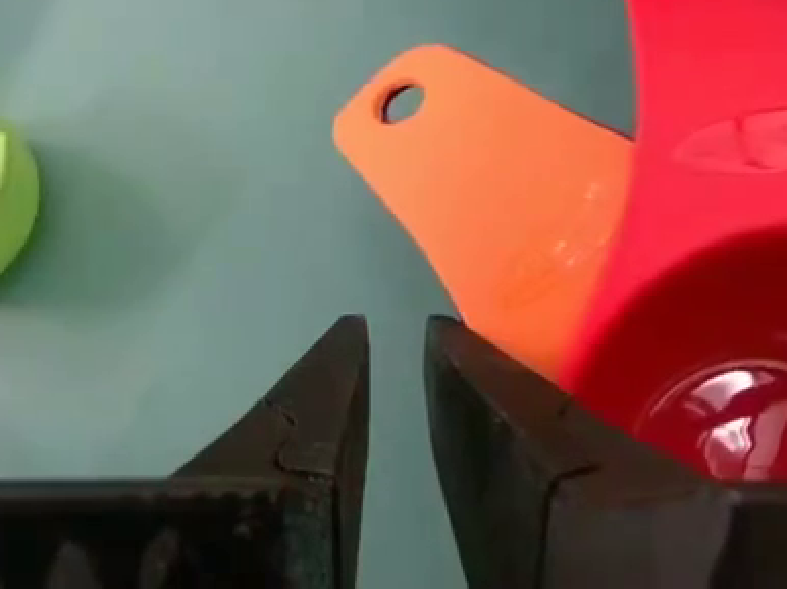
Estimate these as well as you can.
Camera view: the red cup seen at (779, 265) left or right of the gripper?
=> Should be right.
